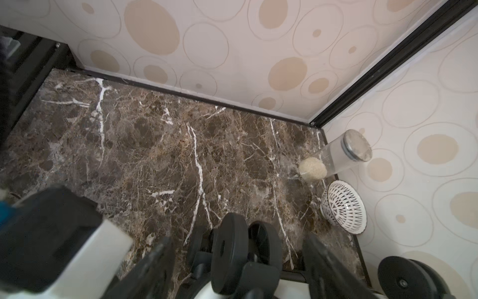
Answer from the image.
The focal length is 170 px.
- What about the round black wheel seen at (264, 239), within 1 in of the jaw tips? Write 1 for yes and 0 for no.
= 0
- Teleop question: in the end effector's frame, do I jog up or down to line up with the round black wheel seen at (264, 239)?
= down
